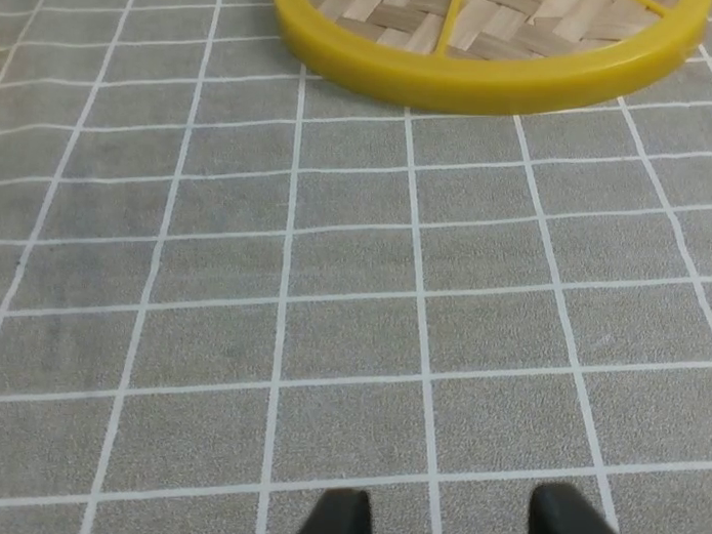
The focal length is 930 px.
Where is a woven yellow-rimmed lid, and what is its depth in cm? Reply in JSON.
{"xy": [456, 19], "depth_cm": 43.4}
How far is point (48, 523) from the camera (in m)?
0.262
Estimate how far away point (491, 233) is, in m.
0.355
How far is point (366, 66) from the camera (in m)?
0.424
